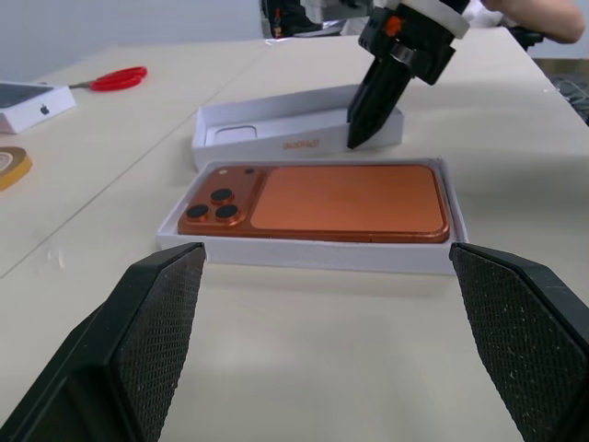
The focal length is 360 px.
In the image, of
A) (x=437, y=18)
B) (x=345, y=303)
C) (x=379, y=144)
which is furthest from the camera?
(x=379, y=144)

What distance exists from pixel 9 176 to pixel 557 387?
406mm

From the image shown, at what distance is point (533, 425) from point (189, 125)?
386 mm

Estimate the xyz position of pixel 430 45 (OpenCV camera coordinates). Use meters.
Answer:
(0.089, -0.118, 0.240)

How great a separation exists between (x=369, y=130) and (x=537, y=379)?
244mm

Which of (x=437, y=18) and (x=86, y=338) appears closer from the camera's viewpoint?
(x=86, y=338)

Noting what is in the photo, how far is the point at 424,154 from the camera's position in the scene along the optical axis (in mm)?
291

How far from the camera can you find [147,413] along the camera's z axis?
2.55 inches

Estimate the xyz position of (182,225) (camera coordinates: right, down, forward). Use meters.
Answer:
(-0.067, 0.002, 0.216)

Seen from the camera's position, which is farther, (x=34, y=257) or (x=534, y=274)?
(x=34, y=257)

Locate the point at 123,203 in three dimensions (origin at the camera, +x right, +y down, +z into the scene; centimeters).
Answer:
(-13.3, -1.4, 27.9)

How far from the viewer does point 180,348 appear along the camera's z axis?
82 mm

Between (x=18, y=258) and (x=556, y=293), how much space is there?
29.0 centimetres

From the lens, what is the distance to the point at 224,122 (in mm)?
377

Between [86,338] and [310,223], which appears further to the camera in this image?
[310,223]

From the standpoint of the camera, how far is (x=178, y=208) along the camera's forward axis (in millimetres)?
236

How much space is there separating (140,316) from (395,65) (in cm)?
24.8

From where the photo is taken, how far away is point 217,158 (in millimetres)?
307

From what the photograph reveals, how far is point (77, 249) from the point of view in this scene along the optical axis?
0.240 metres

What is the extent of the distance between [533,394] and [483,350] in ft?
0.060

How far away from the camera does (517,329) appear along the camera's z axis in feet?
0.238

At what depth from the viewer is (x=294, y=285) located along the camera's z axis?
0.195 metres

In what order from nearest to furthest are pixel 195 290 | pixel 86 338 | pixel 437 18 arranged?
pixel 86 338 → pixel 195 290 → pixel 437 18
